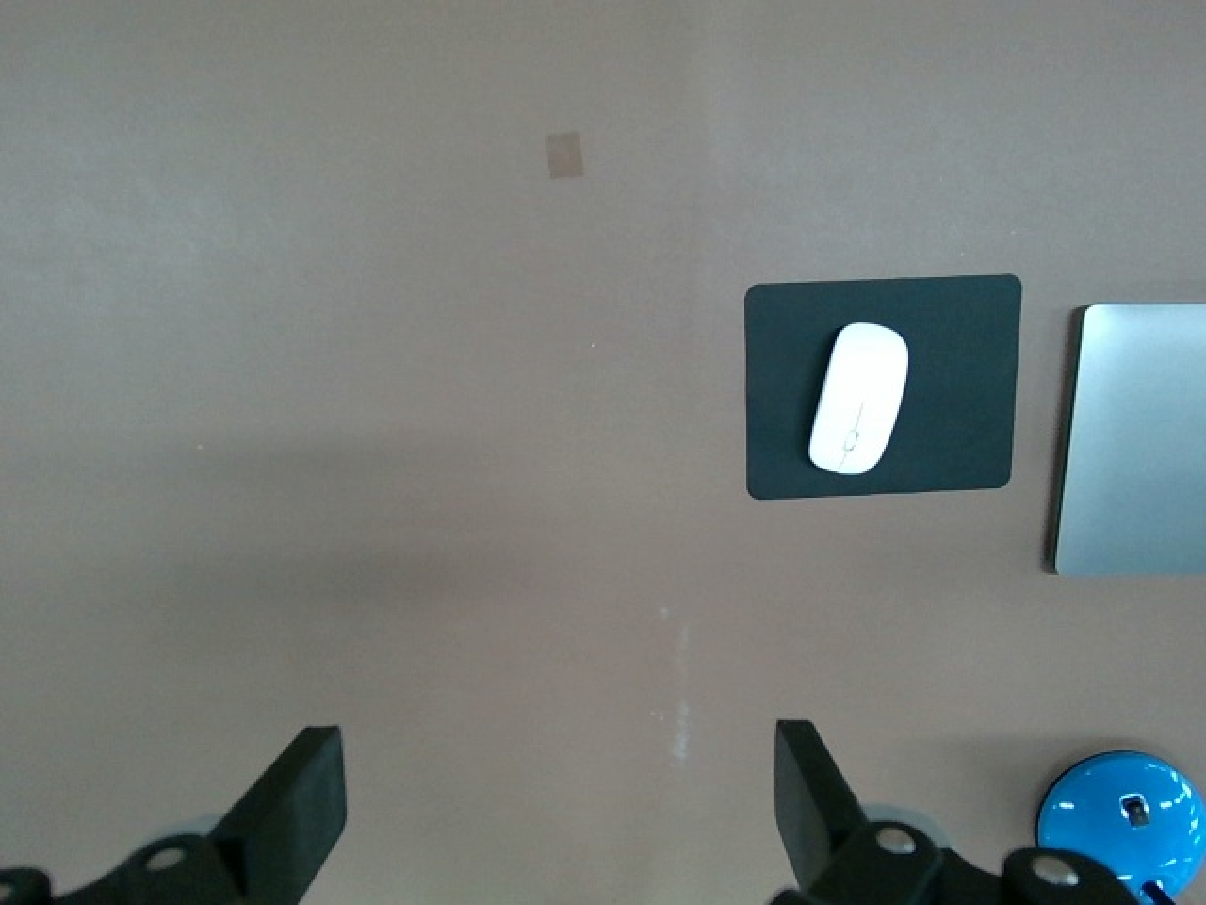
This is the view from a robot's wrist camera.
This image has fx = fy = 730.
Q: For my lab report, what is the width of the mouse @ <869, 362>? No need to be exact. Answer in a sentence.
A: The breadth of the mouse @ <869, 362> is about 57 mm.
Q: The mouse @ <869, 362>: how long? No need to be exact. Answer in a sentence.
A: The span of the mouse @ <869, 362> along its longest direction is 112 mm.
